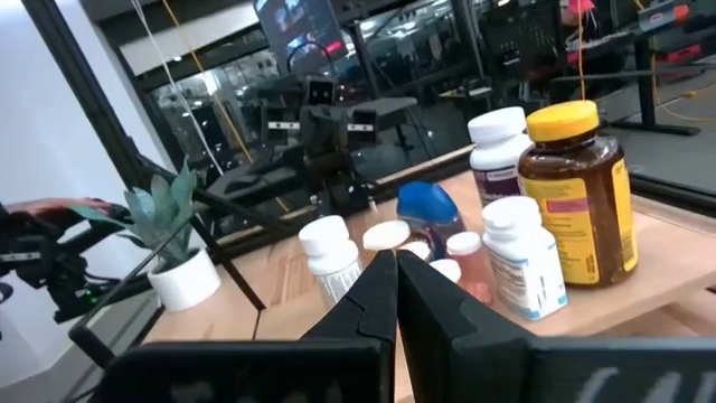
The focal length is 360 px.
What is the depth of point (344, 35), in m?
1.06
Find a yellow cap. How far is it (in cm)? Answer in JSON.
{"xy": [567, 119], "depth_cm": 23.9}
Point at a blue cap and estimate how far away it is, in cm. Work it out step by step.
Position in the image: (426, 203)
Edge pixels: (398, 196), (457, 207)
Size in the image = √((457 - 398)² + (207 - 196)²) = 60 px
Actual size ≈ 5.5 cm
Distance = focal length · actual size / size in the image = 360 · 5.5 / 60 = 33.0 cm
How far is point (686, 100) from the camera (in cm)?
303.1
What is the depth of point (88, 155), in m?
2.52
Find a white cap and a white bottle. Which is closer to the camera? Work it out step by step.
White cap: pixel (324, 231), depth ≈ 31.6 cm
White bottle: pixel (520, 244), depth ≈ 24.3 cm
Comparison: 24.3 < 31.6
Answer: white bottle
